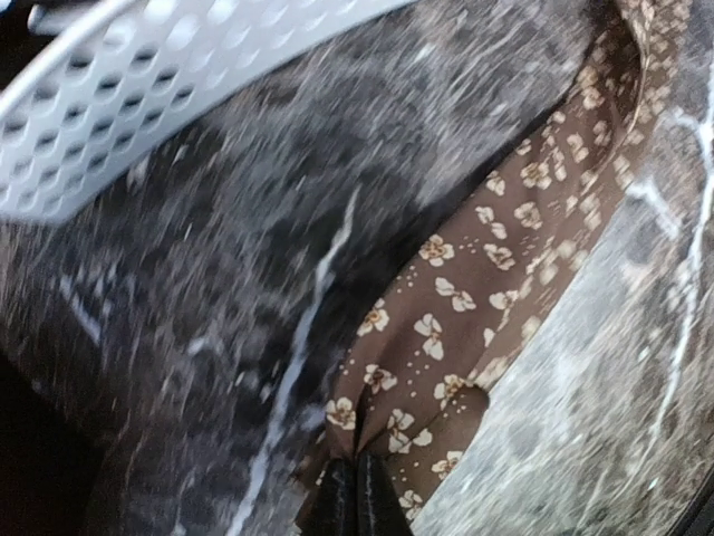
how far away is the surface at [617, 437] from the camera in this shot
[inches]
5 in
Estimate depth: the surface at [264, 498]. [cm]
14 cm
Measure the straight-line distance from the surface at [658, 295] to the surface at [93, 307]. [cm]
26 cm
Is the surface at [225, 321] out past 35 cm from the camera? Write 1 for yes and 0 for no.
0
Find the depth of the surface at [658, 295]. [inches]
5 in
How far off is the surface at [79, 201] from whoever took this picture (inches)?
6 in
